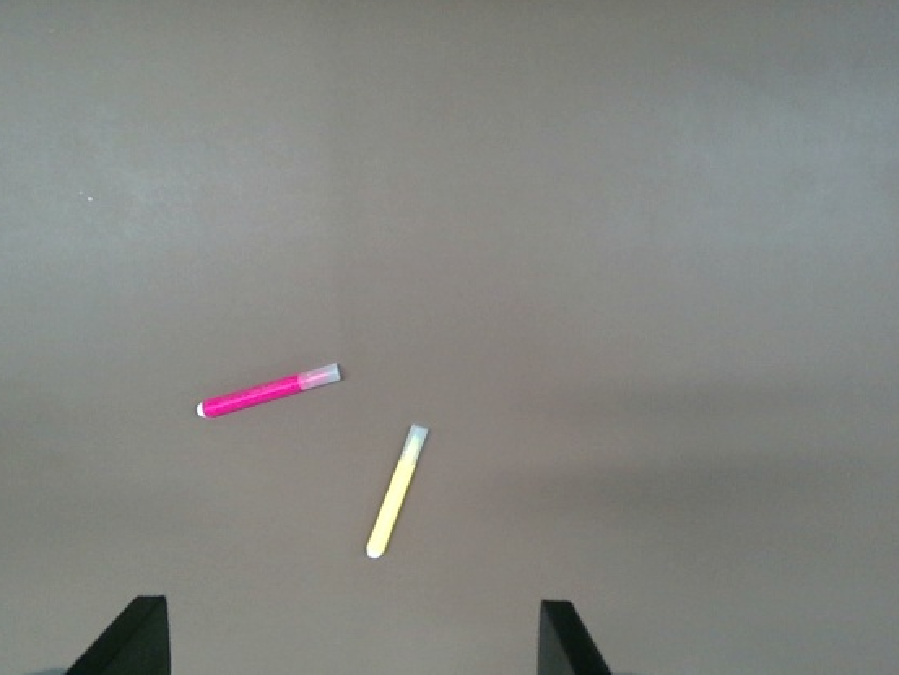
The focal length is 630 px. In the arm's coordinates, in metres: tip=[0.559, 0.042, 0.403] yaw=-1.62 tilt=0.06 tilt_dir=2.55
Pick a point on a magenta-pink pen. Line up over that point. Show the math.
Magenta-pink pen: at (269, 389)
Where the gripper would land: (399, 375)
Offset right in the image ≈ -0.119 m
Offset up in the image ≈ -0.011 m
Image right, in the arm's axes = (cos(yaw), sin(yaw)) = (cos(-1.62), sin(-1.62)) = (-0.049, -0.999)
Image up, in the arm's axes = (-sin(yaw), cos(yaw)) = (0.999, -0.049)
Move = offset right × image right + offset up × image up = -0.119 × (-0.049, -0.999) + (-0.011) × (0.999, -0.049) = (-0.005, 0.119) m
Goal = tip + move = (0.559, 0.042) + (-0.005, 0.119) = (0.554, 0.161) m
Length of the move = √((-0.005)² + 0.119²) = 0.119 m
Already lined up (within 0.02 m)? 0.119 ≥ 0.02, so no
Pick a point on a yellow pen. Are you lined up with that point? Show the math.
Yellow pen: at (397, 492)
Where the gripper would land: (399, 375)
Offset right in the image ≈ -0.004 m
Offset up in the image ≈ -0.108 m
Image right, in the arm's axes = (cos(yaw), sin(yaw)) = (cos(-1.62), sin(-1.62)) = (-0.049, -0.999)
Image up, in the arm's axes = (-sin(yaw), cos(yaw)) = (0.999, -0.049)
Move = offset right × image right + offset up × image up = -0.004 × (-0.049, -0.999) + (-0.108) × (0.999, -0.049) = (-0.108, 0.009) m
Goal = tip + move = (0.559, 0.042) + (-0.108, 0.009) = (0.451, 0.051) m
Length of the move = √((-0.108)² + 0.009²) = 0.108 m
Lined up (within 0.02 m)? 0.108 ≥ 0.02, so no
